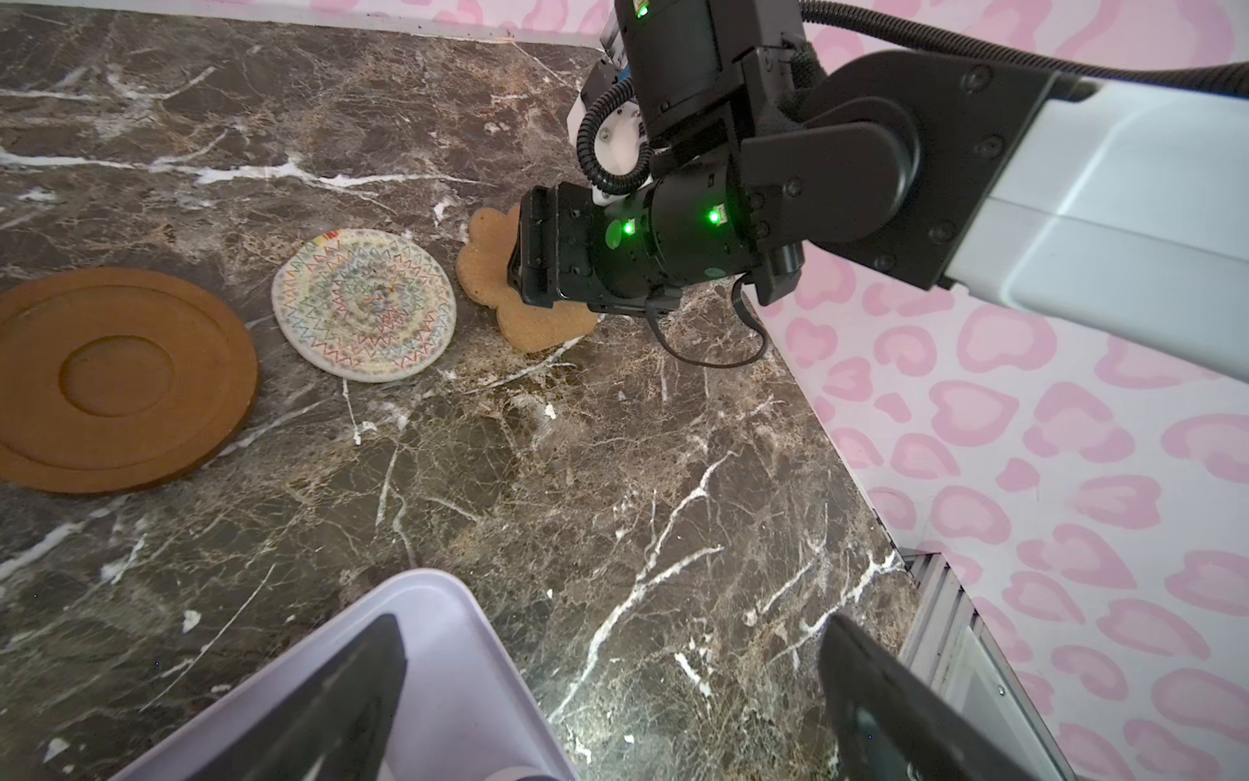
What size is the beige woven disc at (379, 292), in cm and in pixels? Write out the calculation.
Physical size ≈ 10.5 cm
Opposite edges: (310, 362), (423, 249)
Apparent size = √((423 - 310)² + (362 - 249)²) = 160 px
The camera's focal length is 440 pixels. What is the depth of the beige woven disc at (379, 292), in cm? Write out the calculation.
Distance from the camera = focal length × physical size / apparent size = 440 × 10.5 / 160 = 28.9 cm
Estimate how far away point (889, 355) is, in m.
0.496
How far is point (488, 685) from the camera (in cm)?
25.2
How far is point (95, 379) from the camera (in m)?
0.212
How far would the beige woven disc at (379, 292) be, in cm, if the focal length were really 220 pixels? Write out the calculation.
Distance from the camera = focal length × physical size / apparent size = 220 × 10.5 / 160 = 14.4 cm
